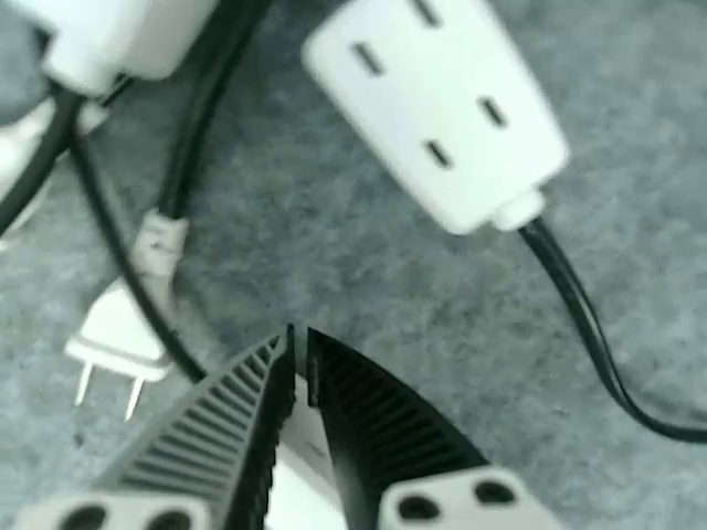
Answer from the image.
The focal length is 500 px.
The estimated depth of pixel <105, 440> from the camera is 14.1 centimetres.
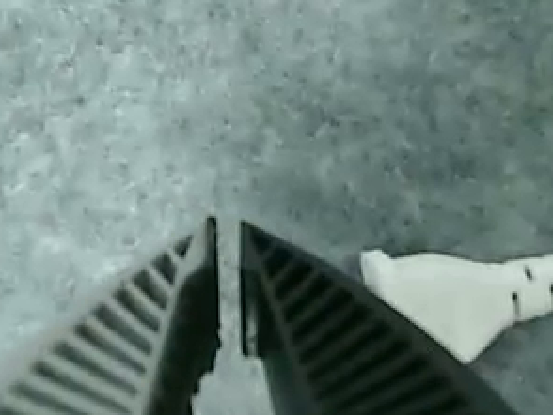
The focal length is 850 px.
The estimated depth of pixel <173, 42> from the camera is 16.2 centimetres.
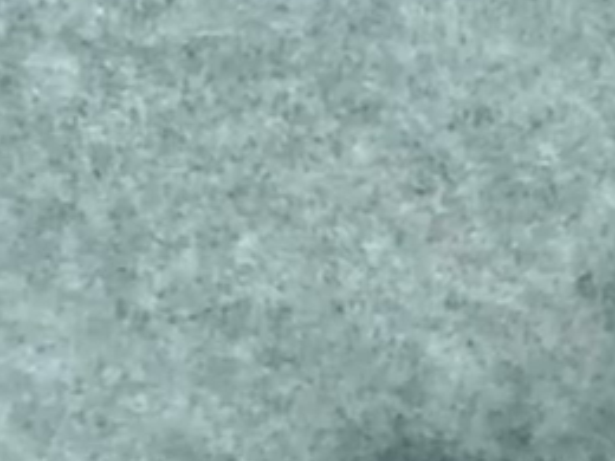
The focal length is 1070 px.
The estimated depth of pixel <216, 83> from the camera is 14.1 centimetres.
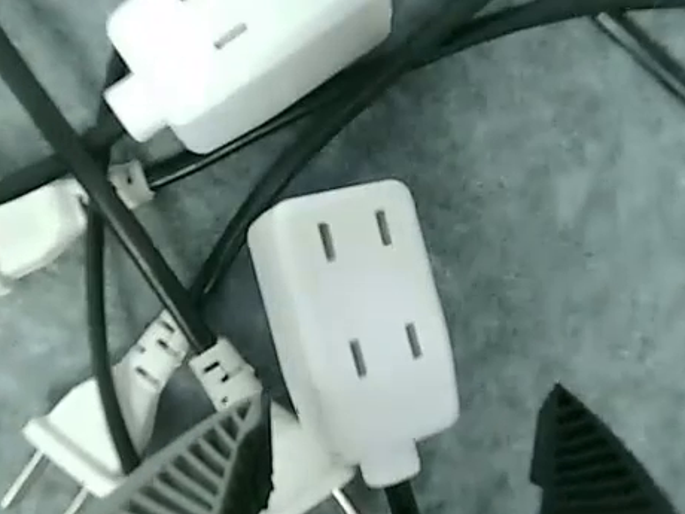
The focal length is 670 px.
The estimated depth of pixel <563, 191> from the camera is 14.6 centimetres.
